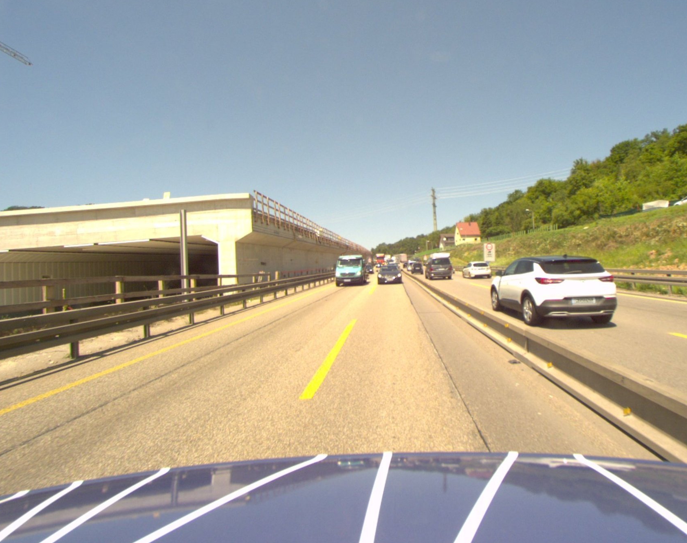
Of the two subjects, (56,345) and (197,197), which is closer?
(56,345)

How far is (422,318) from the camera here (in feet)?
35.4

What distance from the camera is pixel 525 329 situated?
821 centimetres

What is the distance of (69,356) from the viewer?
7.35 meters

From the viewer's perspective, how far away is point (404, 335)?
27.6 feet

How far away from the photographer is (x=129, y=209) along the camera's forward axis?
25402 millimetres

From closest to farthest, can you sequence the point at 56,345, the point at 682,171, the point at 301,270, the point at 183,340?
1. the point at 56,345
2. the point at 183,340
3. the point at 301,270
4. the point at 682,171

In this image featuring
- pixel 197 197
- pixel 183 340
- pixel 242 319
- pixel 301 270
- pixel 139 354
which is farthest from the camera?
pixel 301 270

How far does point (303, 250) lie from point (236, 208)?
17512 millimetres

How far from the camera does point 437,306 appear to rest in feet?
44.3

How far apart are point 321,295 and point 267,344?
12.2 meters

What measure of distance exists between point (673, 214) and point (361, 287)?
37.4m

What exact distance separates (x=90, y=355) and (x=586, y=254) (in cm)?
4907

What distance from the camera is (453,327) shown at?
356 inches

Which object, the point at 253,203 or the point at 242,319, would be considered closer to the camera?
the point at 242,319

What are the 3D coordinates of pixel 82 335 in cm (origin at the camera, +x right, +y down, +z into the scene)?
(-450, 111, 716)

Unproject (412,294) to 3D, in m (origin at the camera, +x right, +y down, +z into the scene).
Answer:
(3.58, 1.18, 18.48)

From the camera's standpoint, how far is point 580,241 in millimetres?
46207

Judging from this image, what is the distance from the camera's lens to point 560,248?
49.9m

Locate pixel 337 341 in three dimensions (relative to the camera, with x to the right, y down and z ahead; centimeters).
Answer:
(-8, 153, 825)

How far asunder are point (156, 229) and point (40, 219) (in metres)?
7.47

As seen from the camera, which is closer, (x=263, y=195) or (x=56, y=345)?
(x=56, y=345)

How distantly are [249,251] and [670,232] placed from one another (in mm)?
40190
